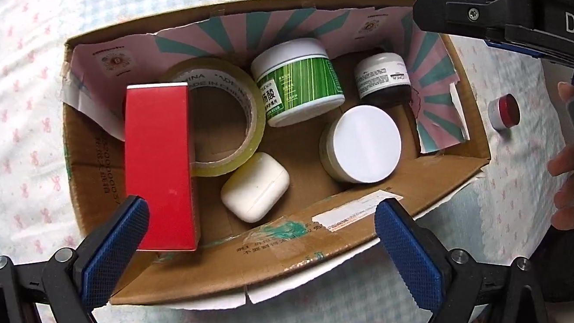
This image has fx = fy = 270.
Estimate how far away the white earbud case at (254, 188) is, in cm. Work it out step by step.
Actual span ≈ 5.8 cm
Edge pixels: (233, 213), (277, 161)
Span in the image = √((277 - 233)² + (213 - 161)²) = 68 px
Distance from the camera = focal length · actual span / span in the image = 270 · 5.8 / 68 = 23.0 cm
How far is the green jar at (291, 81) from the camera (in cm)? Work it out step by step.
Actual span ≈ 6.2 cm
Edge pixels: (260, 92), (333, 68)
Span in the image = √((333 - 260)² + (92 - 68)²) = 77 px
Distance from the camera = focal length · actual span / span in the image = 270 · 6.2 / 77 = 21.7 cm
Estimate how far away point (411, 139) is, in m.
0.27
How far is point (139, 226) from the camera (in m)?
0.10
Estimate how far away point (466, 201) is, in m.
0.27
